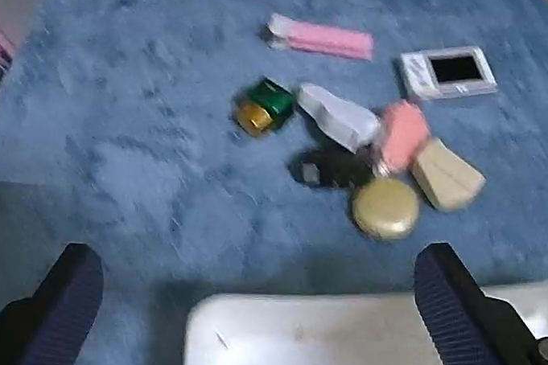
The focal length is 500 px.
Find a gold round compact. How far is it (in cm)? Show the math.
Location: (383, 209)
Endpoints: (353, 197), (416, 218)
Apparent size = √((416 - 353)² + (218 - 197)²) = 66 px
True size ≈ 5.4 cm
Depth = focal length × true size / apparent size = 500 × 5.4 / 66 = 40.9 cm
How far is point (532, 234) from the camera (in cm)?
36.9
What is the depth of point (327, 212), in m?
0.393
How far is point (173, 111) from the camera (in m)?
0.457
